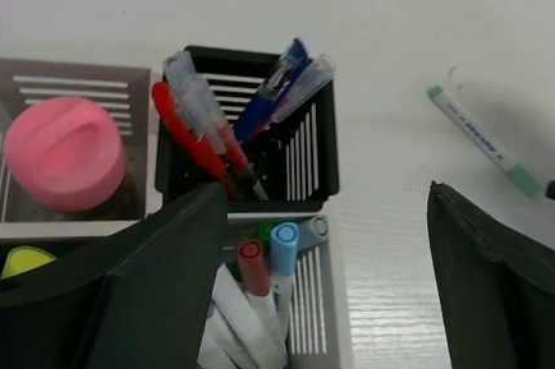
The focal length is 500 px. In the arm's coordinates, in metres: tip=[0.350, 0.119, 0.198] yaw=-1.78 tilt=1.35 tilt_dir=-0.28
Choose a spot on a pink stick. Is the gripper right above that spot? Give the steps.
Pink stick: pixel (64, 153)
Where the gripper would land: (273, 260)
Error right in the picture ≈ -0.087 m
Error up in the picture ≈ 0.029 m
Picture right, in the arm's axes = (cos(yaw), sin(yaw)) = (cos(-1.78), sin(-1.78)) = (-0.208, -0.978)
Picture up, in the arm's axes = (-sin(yaw), cos(yaw)) = (0.978, -0.208)
Move = error right × picture right + error up × picture up = -0.087 × (-0.208, -0.978) + 0.029 × (0.978, -0.208) = (0.046, 0.079) m
New position = tip + move = (0.350, 0.119) + (0.046, 0.079) = (0.396, 0.198) m
Length of the move = √(0.046² + 0.079²) = 0.091 m
Lined up (within 0.02 m)? 0.091 ≥ 0.02, so no
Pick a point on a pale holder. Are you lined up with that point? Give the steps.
Pale holder: pixel (321, 318)
Where the gripper would land: (273, 260)
Error right in the picture ≈ 0.027 m
Error up in the picture ≈ -0.022 m
Picture right, in the arm's axes = (cos(yaw), sin(yaw)) = (cos(-1.78), sin(-1.78)) = (-0.208, -0.978)
Picture up, in the arm's axes = (-sin(yaw), cos(yaw)) = (0.978, -0.208)
Move = error right × picture right + error up × picture up = 0.027 × (-0.208, -0.978) + (-0.022) × (0.978, -0.208) = (-0.027, -0.022) m
New position = tip + move = (0.350, 0.119) + (-0.027, -0.022) = (0.323, 0.097) m
Length of the move = √((-0.027)² + (-0.022)²) = 0.035 m
Lined up (within 0.02 m)? 0.035 ≥ 0.02, so no
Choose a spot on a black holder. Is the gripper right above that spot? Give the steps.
Black holder: pixel (315, 146)
Where the gripper would land: (273, 260)
Error right in the picture ≈ 0.020 m
Error up in the picture ≈ 0.064 m
Picture right, in the arm's axes = (cos(yaw), sin(yaw)) = (cos(-1.78), sin(-1.78)) = (-0.208, -0.978)
Picture up, in the arm's axes = (-sin(yaw), cos(yaw)) = (0.978, -0.208)
Move = error right × picture right + error up × picture up = 0.020 × (-0.208, -0.978) + 0.064 × (0.978, -0.208) = (0.058, -0.033) m
New position = tip + move = (0.350, 0.119) + (0.058, -0.033) = (0.408, 0.086) m
Length of the move = √(0.058² + (-0.033)²) = 0.067 m
Lined up (within 0.02 m)? 0.067 ≥ 0.02, so no
